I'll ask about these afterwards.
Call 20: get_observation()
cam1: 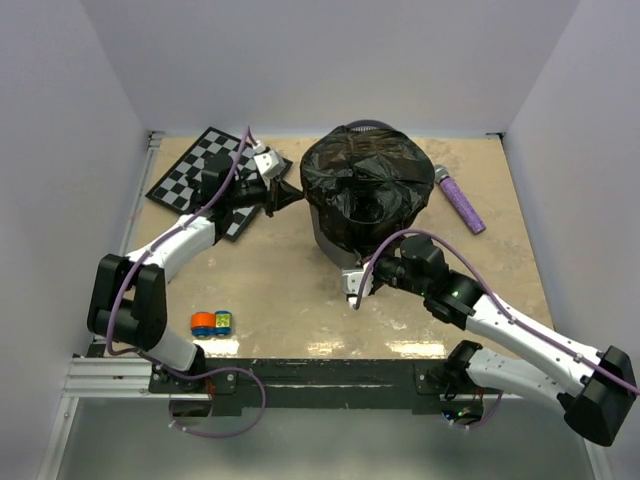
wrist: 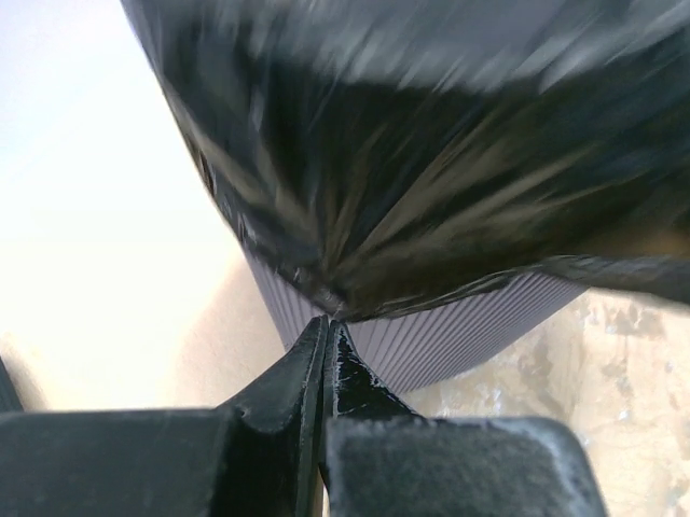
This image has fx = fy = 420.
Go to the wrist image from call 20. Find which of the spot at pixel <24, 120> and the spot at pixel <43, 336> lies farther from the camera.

The spot at pixel <24, 120>.

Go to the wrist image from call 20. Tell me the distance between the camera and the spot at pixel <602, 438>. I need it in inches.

~12.9 inches.

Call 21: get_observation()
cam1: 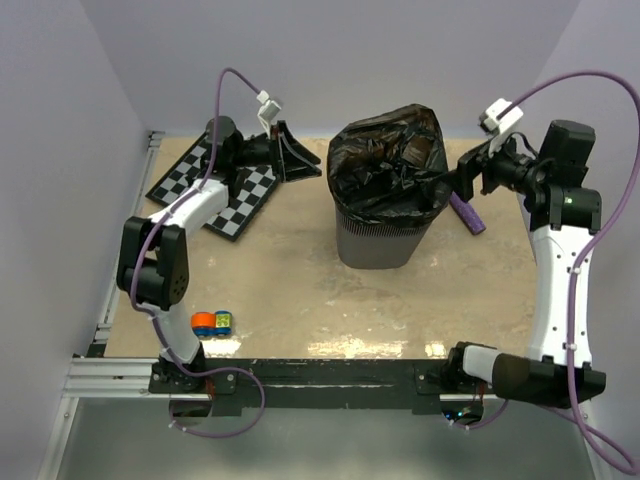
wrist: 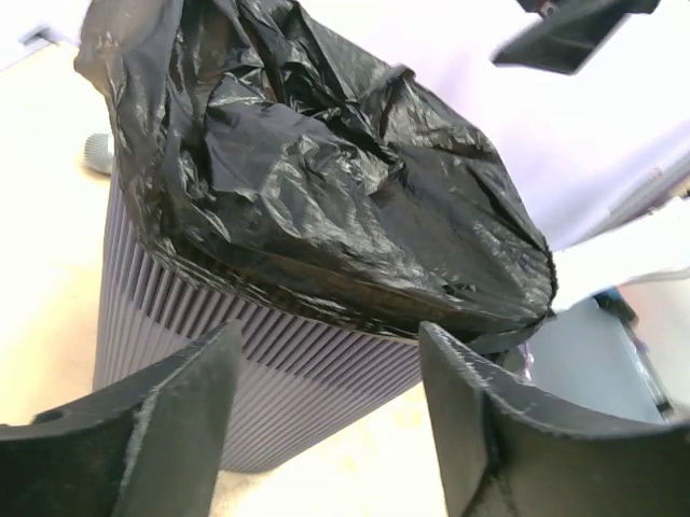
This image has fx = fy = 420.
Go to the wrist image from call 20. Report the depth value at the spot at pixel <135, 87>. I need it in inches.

~20.2 inches.

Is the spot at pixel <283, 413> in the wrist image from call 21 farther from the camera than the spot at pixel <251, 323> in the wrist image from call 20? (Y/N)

N.

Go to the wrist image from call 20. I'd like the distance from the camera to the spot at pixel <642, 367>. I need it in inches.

~14.2 inches.

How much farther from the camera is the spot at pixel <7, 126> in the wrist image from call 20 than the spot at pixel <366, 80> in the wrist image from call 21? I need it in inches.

4.2 inches.

